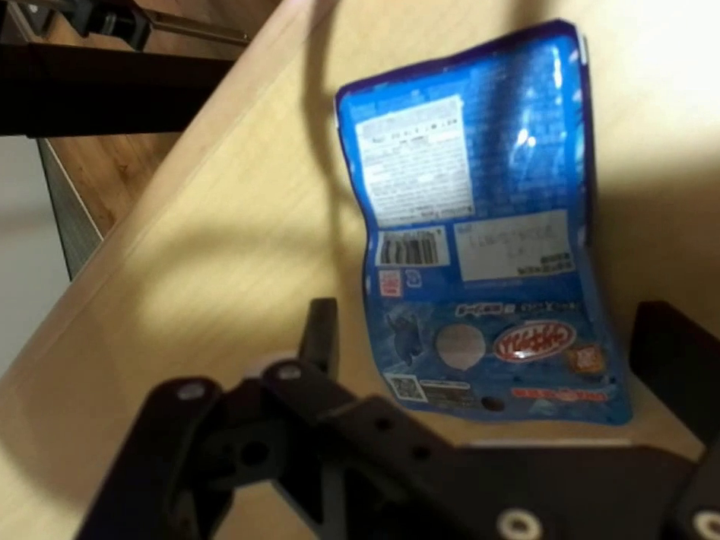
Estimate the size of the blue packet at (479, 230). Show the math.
Real size: about 11.6 cm
Opposite edges: (457, 55), (504, 421)
Apparent size = sqrt((504 - 457)^2 + (421 - 55)^2) = 369 px
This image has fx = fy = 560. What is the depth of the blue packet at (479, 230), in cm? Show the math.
Depth = focal length * real size / apparent size = 560 * 11.6 / 369 = 17.6 cm
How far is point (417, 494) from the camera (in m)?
0.077
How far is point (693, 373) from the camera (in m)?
0.131
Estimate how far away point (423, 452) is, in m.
0.086
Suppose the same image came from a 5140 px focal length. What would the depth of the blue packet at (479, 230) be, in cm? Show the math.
Depth = focal length * real size / apparent size = 5140 * 11.6 / 369 = 161.6 cm
